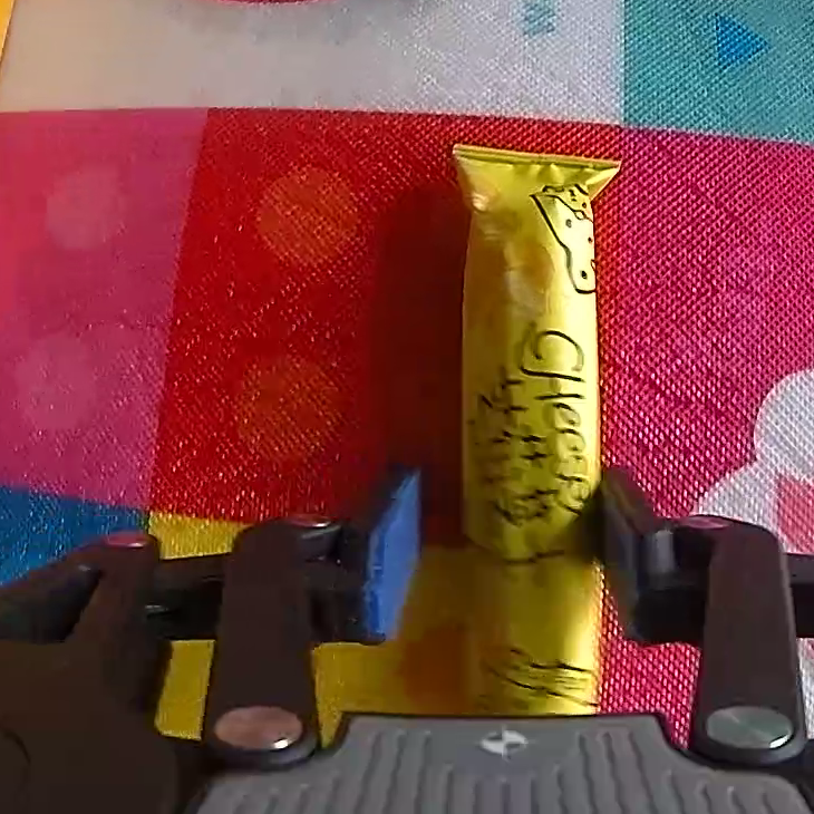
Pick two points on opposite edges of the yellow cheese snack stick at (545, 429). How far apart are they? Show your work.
Actual span ≈ 2.3 cm
Endpoints: (461, 429), (599, 429)
Apparent span = 599 - 461 = 138 px
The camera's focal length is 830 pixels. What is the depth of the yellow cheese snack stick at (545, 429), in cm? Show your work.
Depth = focal length × actual span / apparent span = 830 × 2.3 / 138 = 13.8 cm
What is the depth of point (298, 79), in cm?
19.2
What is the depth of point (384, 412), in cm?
17.3
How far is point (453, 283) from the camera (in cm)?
17.9
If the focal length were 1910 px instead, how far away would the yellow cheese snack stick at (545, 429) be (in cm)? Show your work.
Depth = focal length × actual span / apparent span = 1910 × 2.3 / 138 = 31.8 cm
